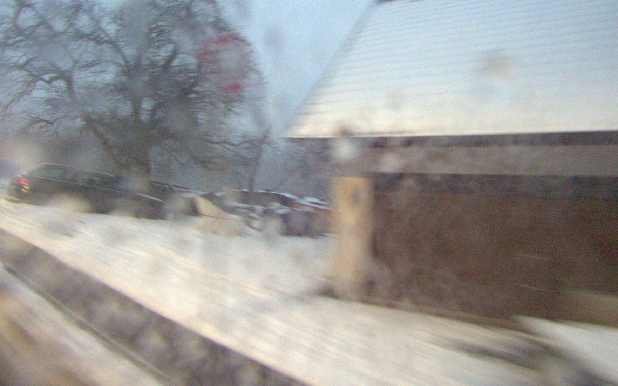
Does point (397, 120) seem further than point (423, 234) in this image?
No

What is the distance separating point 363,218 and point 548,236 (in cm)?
271

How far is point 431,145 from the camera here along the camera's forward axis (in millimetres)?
5468

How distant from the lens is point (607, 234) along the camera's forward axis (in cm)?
469

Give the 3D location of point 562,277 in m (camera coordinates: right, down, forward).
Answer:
(3.60, 1.16, 4.88)

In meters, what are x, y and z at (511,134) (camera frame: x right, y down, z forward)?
(2.58, -0.71, 4.39)

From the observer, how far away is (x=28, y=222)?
7253mm

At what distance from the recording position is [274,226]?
13.0 m

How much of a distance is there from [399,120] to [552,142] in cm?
207

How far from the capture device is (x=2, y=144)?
39.5ft

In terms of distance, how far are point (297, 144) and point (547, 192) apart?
380 cm

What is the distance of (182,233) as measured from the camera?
9.48 metres

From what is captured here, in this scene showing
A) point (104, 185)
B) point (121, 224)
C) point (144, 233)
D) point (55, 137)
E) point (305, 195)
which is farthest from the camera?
point (305, 195)

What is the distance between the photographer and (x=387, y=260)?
5981 millimetres

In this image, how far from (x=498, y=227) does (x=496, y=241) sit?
0.21 metres

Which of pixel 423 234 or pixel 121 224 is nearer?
pixel 423 234

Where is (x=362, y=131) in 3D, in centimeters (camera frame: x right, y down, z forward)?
(84, -92, 536)

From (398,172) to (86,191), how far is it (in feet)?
32.1

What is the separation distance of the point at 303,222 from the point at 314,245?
2716 millimetres

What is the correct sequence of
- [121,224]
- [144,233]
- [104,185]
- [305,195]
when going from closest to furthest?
[144,233] < [121,224] < [104,185] < [305,195]

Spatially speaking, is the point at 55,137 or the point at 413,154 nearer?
the point at 413,154

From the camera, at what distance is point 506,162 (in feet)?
16.6

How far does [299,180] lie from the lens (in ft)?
49.3
